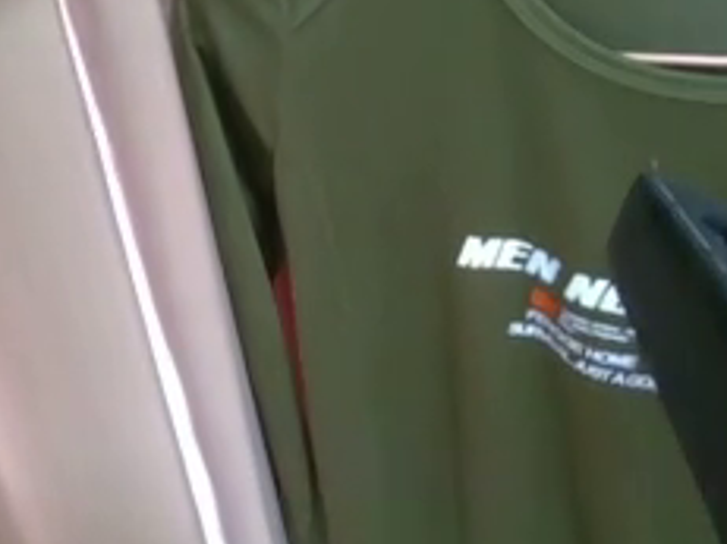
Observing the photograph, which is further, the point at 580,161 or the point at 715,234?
the point at 580,161

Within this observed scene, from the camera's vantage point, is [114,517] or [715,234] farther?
[114,517]

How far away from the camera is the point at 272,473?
2.431ft

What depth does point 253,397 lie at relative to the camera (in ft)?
2.28

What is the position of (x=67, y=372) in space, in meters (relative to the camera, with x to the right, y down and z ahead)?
(-0.191, 0.065, 0.641)

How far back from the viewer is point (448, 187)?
21.76 inches

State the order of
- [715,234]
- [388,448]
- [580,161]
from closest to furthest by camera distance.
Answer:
[715,234] → [580,161] → [388,448]

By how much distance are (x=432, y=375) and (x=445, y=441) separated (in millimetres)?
51

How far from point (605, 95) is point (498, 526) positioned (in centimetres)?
30.2

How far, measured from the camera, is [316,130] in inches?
22.86

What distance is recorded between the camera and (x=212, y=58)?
1.863 ft

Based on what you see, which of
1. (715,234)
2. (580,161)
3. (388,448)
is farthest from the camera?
(388,448)

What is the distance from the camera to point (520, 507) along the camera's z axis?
0.65 meters

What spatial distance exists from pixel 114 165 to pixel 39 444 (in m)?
0.23

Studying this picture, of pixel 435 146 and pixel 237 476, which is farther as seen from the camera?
pixel 237 476

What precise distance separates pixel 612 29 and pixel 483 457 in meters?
0.28

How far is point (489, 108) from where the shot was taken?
515 mm

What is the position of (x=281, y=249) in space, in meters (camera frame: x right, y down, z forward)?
(-0.053, -0.014, 0.640)

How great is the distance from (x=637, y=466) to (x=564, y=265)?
0.412 ft

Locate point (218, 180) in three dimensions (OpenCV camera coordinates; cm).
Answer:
(-8.5, -5.3, 58.8)

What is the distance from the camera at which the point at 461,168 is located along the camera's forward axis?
0.54 metres

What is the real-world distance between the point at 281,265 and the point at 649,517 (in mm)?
251

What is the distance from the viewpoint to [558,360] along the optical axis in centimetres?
58.2
